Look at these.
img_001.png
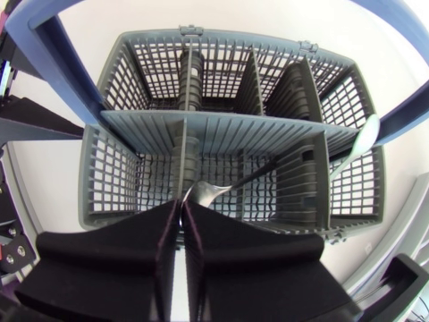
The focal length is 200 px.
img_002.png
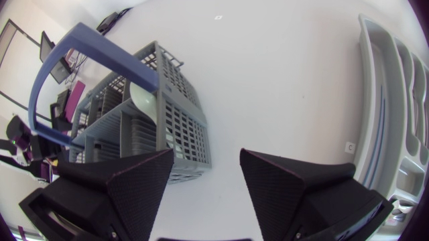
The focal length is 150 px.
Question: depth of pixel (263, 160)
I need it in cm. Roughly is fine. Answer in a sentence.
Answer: I'd estimate 8 centimeters.

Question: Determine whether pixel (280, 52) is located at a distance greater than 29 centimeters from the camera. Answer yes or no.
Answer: no

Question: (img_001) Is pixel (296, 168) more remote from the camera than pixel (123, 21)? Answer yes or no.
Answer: no

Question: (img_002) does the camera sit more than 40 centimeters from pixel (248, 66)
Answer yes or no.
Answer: no

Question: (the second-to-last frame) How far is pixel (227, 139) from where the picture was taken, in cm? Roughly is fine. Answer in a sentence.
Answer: The camera is 16 centimeters from pixel (227, 139).

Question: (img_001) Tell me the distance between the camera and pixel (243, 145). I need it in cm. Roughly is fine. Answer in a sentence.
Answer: Its depth is about 17 centimeters.

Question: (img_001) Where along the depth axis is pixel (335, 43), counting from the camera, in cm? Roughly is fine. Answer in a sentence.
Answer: The depth is 29 centimeters.

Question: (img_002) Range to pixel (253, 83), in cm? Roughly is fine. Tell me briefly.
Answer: 23 centimeters.

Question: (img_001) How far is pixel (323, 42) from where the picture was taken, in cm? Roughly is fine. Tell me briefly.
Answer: About 29 centimeters from the camera.

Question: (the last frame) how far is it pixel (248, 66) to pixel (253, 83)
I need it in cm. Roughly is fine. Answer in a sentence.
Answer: My estimate is 4 centimeters.

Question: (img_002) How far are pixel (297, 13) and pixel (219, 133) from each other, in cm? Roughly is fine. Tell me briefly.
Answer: Approximately 31 centimeters.

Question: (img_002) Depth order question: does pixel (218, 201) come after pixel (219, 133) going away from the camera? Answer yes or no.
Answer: no

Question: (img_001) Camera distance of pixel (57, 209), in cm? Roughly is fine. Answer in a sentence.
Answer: That's 21 centimeters.

